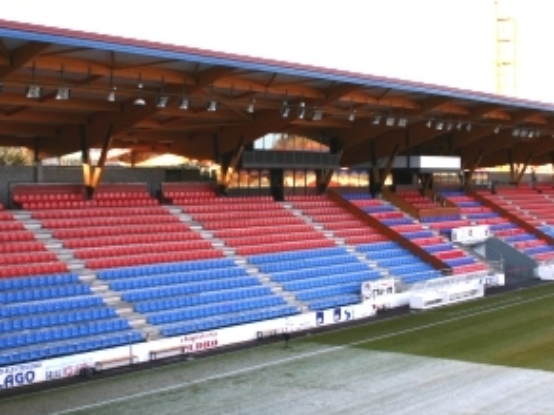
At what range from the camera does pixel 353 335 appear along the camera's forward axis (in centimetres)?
2841

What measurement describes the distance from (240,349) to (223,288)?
3.42 meters

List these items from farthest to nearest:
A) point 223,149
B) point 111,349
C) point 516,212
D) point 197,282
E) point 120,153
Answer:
point 516,212 → point 120,153 → point 223,149 → point 197,282 → point 111,349

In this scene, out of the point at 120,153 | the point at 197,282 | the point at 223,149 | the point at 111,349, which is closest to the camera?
the point at 111,349

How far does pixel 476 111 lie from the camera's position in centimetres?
4237

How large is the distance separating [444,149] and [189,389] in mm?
31060

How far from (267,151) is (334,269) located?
242 inches

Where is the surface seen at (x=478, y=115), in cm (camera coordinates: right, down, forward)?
(972, -447, 4257)

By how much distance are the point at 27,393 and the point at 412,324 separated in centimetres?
1460

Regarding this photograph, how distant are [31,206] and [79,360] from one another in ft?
27.6

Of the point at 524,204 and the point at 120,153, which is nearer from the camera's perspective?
the point at 120,153

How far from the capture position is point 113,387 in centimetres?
2116

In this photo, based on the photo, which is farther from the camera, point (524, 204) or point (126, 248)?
point (524, 204)

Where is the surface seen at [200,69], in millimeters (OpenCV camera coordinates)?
(-2437, -4410, 27754)

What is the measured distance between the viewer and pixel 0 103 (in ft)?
88.5

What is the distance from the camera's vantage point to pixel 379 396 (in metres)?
20.2

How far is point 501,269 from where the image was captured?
43.2 metres

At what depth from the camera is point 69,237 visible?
28.1 metres

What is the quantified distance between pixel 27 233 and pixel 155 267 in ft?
13.9

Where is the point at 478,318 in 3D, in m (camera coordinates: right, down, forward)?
(7.23, 3.99, 31.79)

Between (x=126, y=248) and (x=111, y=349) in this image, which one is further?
(x=126, y=248)

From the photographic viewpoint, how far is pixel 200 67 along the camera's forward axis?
27645mm

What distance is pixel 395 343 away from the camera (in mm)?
27006
